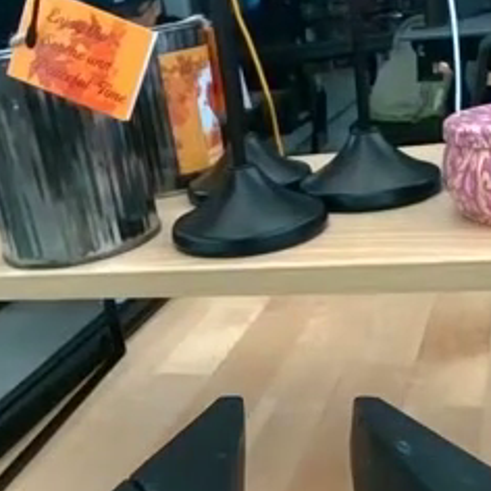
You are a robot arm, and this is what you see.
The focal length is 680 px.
[request] Where should a highlight box go to cover the metal tin near column 67, row 167, left or right?
[reply] Left
[request] To find the metal tin near column 67, row 167 in a copy of this photo rotated 180 degrees, should you look on the right or left?
[reply] Right
